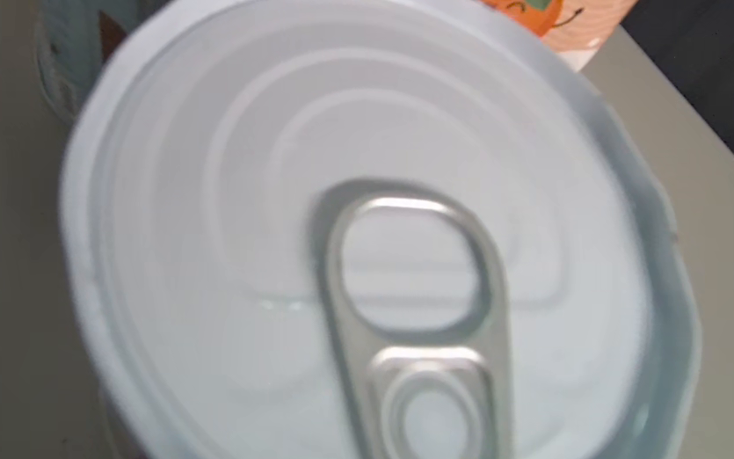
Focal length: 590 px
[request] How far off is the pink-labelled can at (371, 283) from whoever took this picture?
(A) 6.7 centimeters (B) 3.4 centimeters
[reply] A
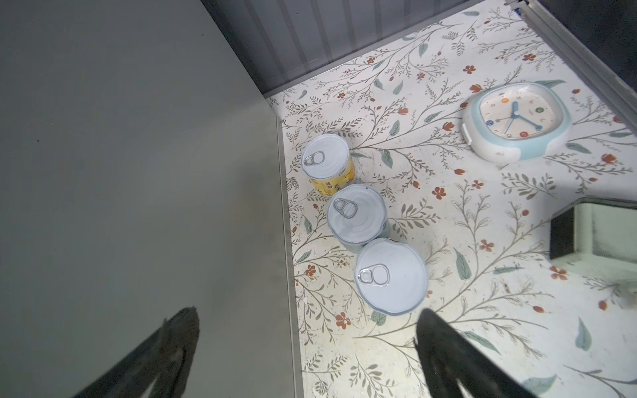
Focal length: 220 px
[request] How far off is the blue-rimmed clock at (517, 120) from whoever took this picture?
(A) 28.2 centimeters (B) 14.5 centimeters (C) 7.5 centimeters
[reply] A
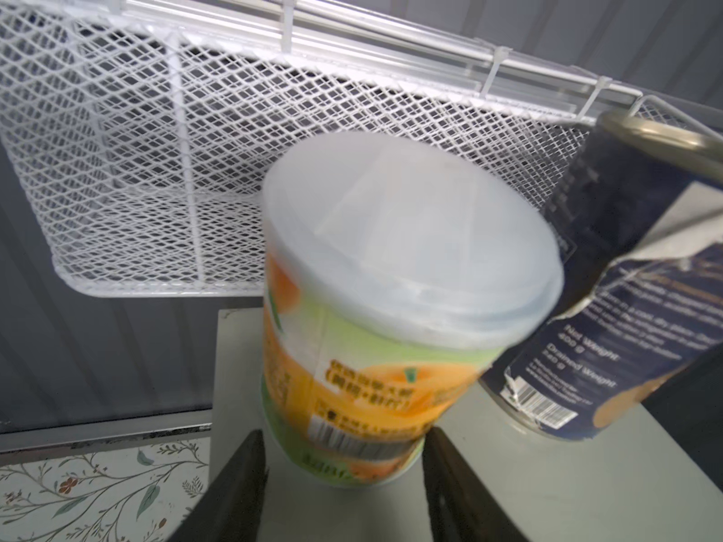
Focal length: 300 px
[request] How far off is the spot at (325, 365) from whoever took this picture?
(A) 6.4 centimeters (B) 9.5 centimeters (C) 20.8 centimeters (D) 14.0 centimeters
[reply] A
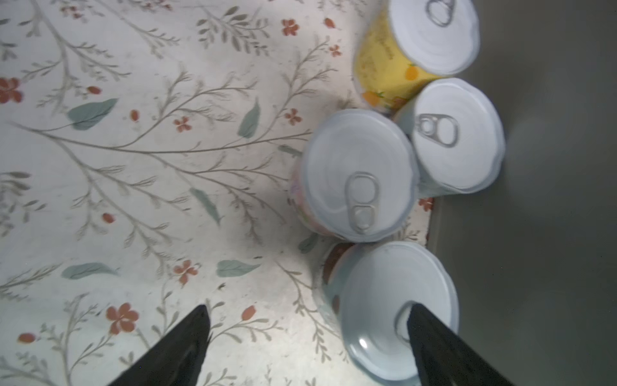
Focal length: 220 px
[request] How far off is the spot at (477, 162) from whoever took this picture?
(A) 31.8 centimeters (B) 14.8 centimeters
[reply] B
